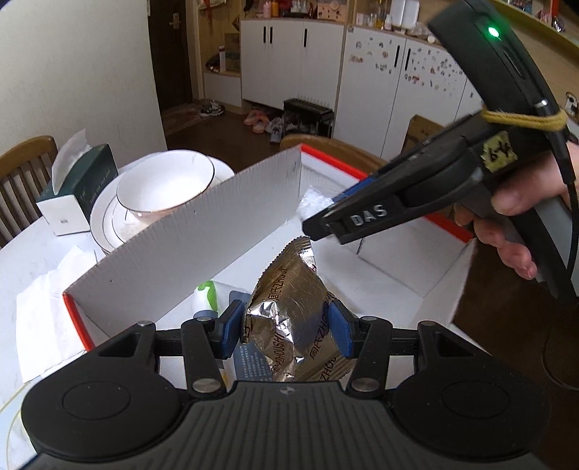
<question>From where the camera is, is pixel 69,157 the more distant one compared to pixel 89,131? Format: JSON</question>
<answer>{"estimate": false}</answer>
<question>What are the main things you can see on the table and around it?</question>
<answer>There is a white box holding several packages, a white bowl on a plate, a tissue box, wooden chairs and a hand holding a black device.</answer>
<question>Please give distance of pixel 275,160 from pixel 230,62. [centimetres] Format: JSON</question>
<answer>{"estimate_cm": 255.2}</answer>
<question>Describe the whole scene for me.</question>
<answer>The photo looks down at a table in an indoor room, where an open white box with red at its corners holds some packages between the black gripper fingers. A person's hand on the right holds a black handheld device over the box. White cabinets, a dark door and a dark floor are in the background.</answer>
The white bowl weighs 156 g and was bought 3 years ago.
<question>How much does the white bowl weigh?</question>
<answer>156 g</answer>
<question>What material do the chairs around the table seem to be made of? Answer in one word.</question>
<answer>Wood</answer>
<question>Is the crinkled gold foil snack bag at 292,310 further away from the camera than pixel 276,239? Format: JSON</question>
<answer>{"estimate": false}</answer>
